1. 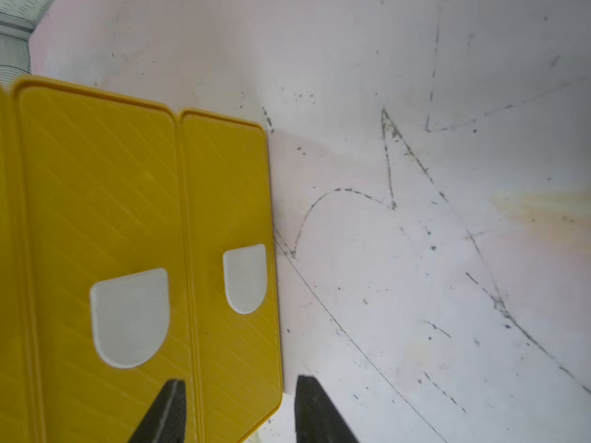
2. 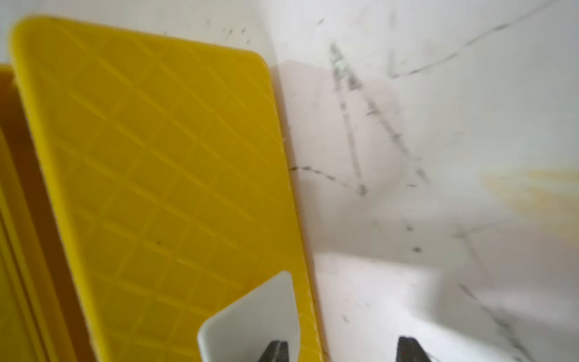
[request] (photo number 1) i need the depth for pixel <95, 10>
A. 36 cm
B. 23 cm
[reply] A. 36 cm
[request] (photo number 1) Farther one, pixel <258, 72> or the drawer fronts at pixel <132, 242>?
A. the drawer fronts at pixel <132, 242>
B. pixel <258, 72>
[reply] B. pixel <258, 72>
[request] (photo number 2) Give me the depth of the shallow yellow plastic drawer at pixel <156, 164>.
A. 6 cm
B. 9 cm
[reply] B. 9 cm
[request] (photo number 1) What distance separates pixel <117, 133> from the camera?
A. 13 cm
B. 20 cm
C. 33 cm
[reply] A. 13 cm
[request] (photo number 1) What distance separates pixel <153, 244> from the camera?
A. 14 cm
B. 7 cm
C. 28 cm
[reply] A. 14 cm
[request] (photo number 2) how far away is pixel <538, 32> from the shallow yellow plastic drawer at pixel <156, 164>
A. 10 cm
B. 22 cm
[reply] A. 10 cm
